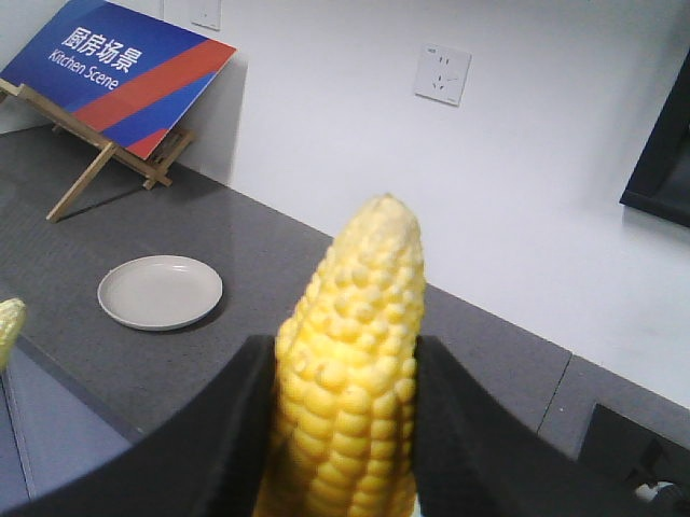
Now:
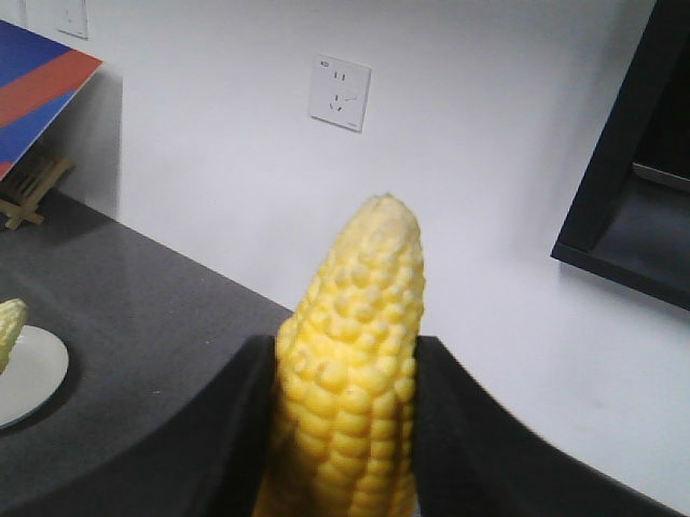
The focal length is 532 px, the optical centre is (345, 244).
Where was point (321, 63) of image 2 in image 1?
[429, 50]
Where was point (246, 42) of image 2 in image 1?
[363, 33]
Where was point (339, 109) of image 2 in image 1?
[441, 87]
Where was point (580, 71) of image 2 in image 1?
[649, 55]
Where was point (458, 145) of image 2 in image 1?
[543, 116]
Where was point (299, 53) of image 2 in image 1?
[409, 41]
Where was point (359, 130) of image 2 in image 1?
[457, 105]
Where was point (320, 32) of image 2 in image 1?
[430, 24]
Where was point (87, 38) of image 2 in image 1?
[219, 29]
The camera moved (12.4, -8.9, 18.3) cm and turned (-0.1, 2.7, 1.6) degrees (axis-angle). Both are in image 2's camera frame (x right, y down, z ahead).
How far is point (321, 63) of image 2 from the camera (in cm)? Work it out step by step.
Match in image 1: (429, 50)
Lens distortion: small
Corrected for the turn = (429, 50) rotated by (0.1, -2.7, -1.6) degrees = (398, 48)
Shift in x = 398 - 321 = 77 px
Pixels from centre = 398 - 345 = 53 px
Depth = (focal length * move right - pixels from centre * move ahead) / shift = (532 * 12.4 - 53 * 18.3) / 77 = (6596.8 - 969.9) / 77 = 5626.9 / 77 = 73.1 cm
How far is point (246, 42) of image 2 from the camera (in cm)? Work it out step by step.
Match in image 1: (363, 33)
Lens distortion: small
Corrected for the turn = (363, 33) rotated by (0.1, -2.7, -1.6) degrees = (332, 32)
Shift in x = 332 - 246 = 86 px
Pixels from centre = 332 - 345 = -13 px
Depth = (focal length * move right - pixels from centre * move ahead) / shift = (532 * 12.4 - (-13) * 18.3) / 86 = (6596.8 - (-237.9)) / 86 = 6834.7 / 86 = 79.5 cm
